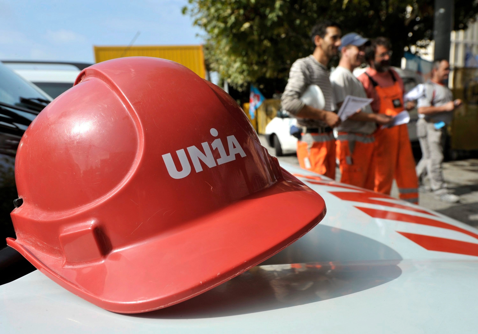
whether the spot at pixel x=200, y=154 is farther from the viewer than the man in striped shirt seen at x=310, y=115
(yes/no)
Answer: no
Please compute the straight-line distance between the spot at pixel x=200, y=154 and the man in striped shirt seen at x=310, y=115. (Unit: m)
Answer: 2.199 m
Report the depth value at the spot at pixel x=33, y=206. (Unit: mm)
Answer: 2385 mm
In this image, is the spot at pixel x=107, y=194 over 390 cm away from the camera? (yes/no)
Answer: no
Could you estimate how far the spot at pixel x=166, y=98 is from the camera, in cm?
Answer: 235.7 cm
